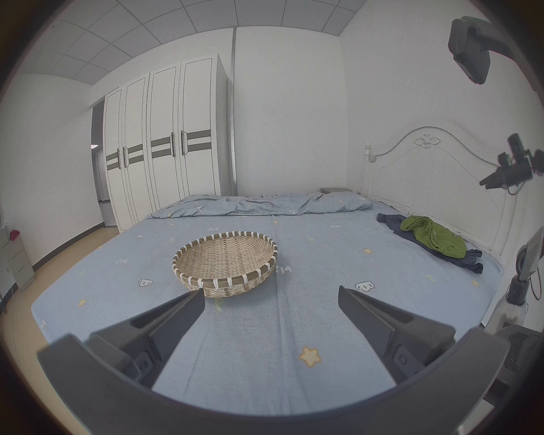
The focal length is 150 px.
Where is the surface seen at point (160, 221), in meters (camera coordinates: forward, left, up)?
(0.822, 0.731, -0.023)

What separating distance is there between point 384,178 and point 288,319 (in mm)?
1449

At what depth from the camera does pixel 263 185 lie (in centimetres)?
190.3

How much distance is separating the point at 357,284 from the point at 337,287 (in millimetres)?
60

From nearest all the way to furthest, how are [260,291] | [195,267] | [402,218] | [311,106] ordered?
[260,291] < [195,267] < [402,218] < [311,106]

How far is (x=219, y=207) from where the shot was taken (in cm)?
91.7

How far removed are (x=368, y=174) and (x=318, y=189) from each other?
71.0 centimetres

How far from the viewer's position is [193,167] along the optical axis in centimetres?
127.2

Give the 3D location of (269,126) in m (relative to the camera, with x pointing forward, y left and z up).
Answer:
(1.664, 0.036, 1.143)

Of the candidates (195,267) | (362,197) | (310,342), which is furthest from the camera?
(362,197)

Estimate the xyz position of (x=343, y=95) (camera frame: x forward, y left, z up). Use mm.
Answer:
(1532, -980, 1677)

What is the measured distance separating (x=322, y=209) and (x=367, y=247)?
0.46 meters

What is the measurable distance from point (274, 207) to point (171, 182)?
113.3 cm

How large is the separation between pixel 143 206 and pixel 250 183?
1340 mm

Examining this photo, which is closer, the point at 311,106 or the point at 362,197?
the point at 362,197

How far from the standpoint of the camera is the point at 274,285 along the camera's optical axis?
349 mm

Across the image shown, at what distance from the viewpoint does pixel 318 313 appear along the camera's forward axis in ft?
0.88

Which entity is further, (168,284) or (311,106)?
(311,106)

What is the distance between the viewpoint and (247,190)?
190.8cm

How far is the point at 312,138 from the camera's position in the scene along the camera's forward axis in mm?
1737

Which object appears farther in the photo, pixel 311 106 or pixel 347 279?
pixel 311 106

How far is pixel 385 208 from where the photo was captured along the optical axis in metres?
1.00

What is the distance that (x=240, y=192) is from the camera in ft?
6.27
